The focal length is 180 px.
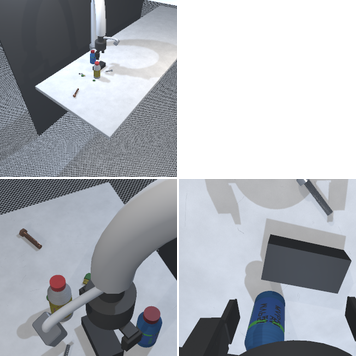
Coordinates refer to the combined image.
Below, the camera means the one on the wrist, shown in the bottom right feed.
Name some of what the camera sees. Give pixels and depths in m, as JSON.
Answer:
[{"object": "bottle", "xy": [266, 320], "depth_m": 0.213}, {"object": "block", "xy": [304, 264], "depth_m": 0.201}, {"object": "bolt", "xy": [313, 191], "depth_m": 0.180}]

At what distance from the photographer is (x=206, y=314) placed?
0.297 metres

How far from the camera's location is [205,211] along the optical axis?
0.708 feet

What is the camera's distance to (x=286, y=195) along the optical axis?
19.6 cm

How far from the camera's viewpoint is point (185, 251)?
245 millimetres

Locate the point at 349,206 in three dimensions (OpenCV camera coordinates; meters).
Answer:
(0.096, -0.071, 0.193)

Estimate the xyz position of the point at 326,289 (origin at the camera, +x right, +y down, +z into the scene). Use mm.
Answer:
(74, 28, 214)

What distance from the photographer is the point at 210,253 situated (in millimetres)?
243

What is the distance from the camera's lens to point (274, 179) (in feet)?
0.621

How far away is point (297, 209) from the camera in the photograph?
20.2 centimetres

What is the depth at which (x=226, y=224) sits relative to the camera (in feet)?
0.725

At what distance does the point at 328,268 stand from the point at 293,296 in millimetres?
83
